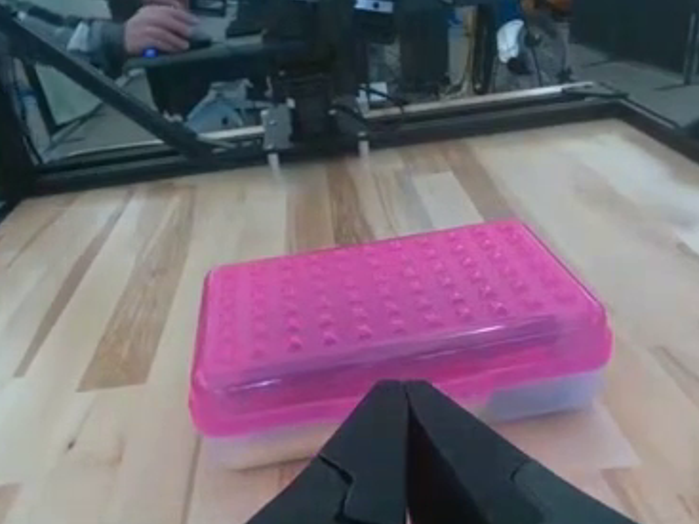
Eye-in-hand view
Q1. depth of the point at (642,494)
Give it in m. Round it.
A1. 0.27 m

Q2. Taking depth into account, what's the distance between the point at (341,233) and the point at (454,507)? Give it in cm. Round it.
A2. 48 cm

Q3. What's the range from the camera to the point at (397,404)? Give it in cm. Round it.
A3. 9 cm

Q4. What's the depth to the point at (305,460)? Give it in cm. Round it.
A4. 32 cm

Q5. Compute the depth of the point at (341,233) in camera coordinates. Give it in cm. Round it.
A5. 55 cm

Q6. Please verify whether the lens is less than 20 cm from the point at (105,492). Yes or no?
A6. No

